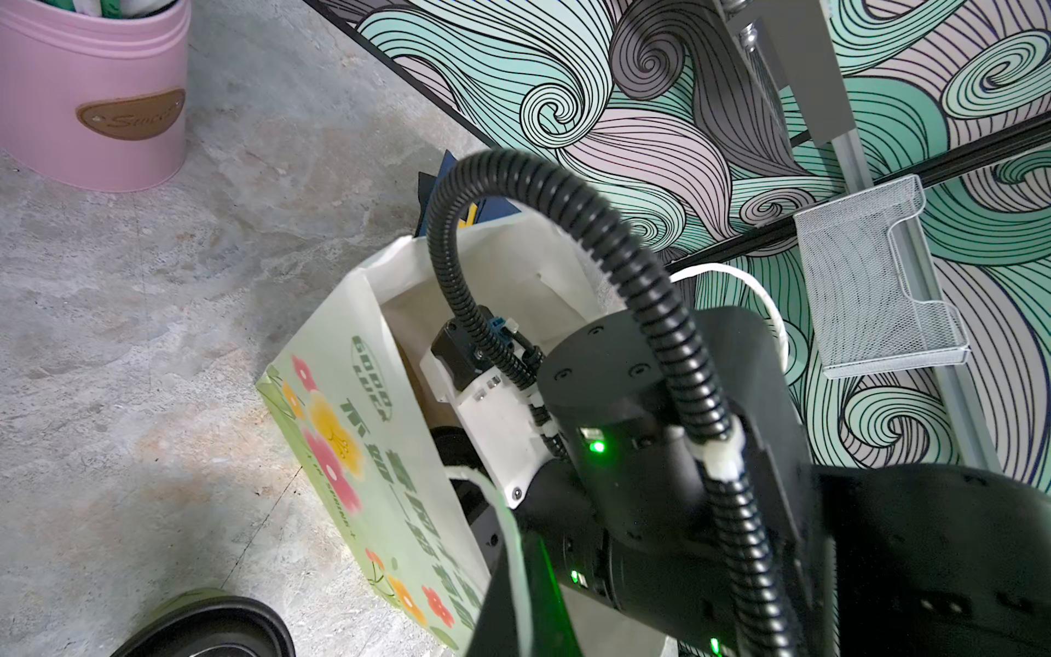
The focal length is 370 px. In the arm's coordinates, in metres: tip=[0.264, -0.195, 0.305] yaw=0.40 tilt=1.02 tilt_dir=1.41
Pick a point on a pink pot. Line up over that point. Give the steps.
Pink pot: pixel (93, 76)
Going straight down, the gripper lands at: (276, 504)
Gap right in the image ≈ -0.144 m
Gap up in the image ≈ 0.207 m
Image right, in the arm's axes = (cos(yaw), sin(yaw)) = (cos(0.40), sin(0.40)) = (0.921, 0.389)
Image up, in the arm's axes = (-sin(yaw), cos(yaw)) = (-0.389, 0.921)
Move = gap right · image right + gap up · image up = -0.144 · (0.921, 0.389) + 0.207 · (-0.389, 0.921) = (-0.213, 0.135) m
Target = tip + move = (0.264, -0.195) + (-0.213, 0.135) = (0.051, -0.060) m
Length of the move = √((-0.213)² + 0.135²) = 0.252 m
Lined up before the move (within 0.02 m)? 0.252 ≥ 0.02, so no
